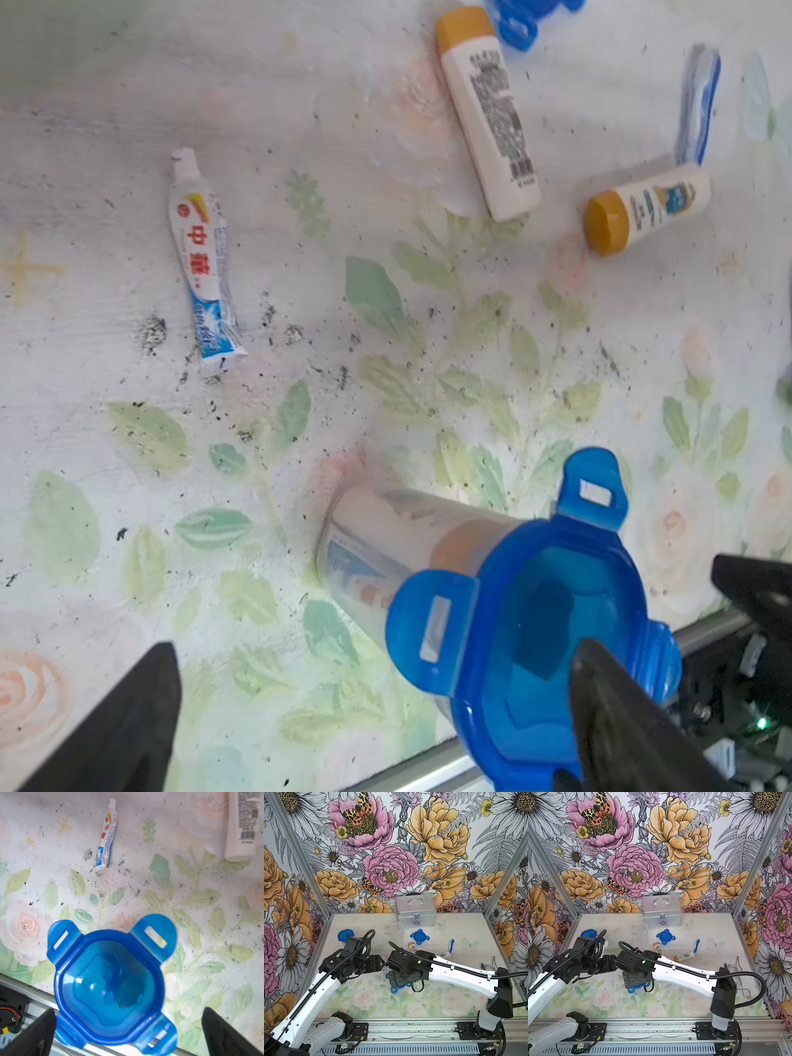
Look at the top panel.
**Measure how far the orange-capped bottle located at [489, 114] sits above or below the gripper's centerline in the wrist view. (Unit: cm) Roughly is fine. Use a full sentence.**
In the gripper frame, the orange-capped bottle located at [489, 114]'s up/down displacement from the approach line is 7 cm up.

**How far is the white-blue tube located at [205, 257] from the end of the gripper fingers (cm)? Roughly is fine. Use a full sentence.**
From the end effector fingertips to the white-blue tube located at [205, 257] it is 21 cm.

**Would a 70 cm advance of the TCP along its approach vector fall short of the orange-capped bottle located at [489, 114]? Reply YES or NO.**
NO.

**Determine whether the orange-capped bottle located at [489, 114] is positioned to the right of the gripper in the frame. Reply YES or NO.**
YES.

